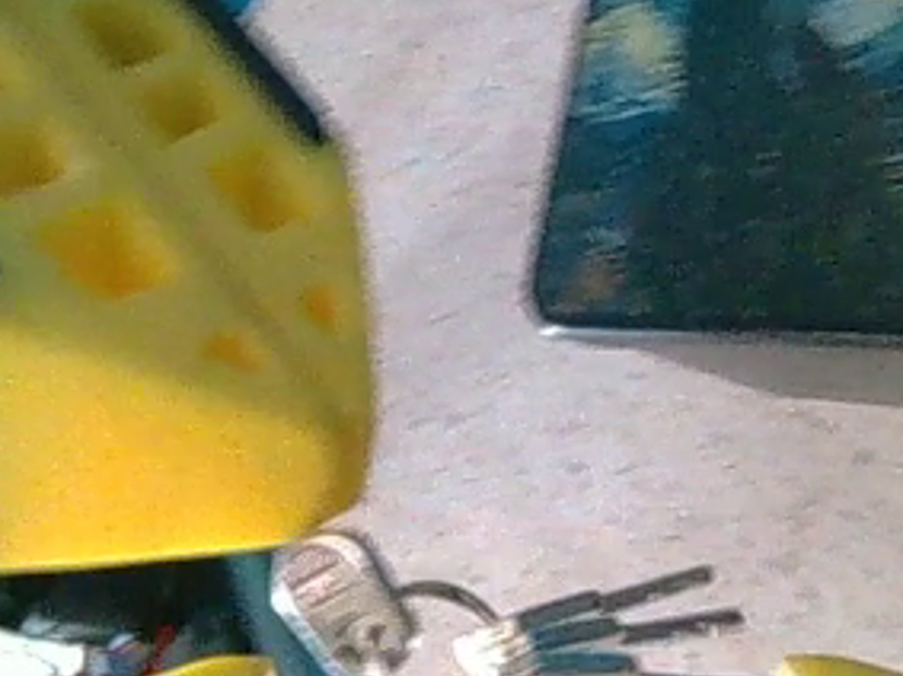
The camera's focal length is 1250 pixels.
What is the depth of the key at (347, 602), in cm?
12.6
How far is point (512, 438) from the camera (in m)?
0.424
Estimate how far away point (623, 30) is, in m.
0.302
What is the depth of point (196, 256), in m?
0.118
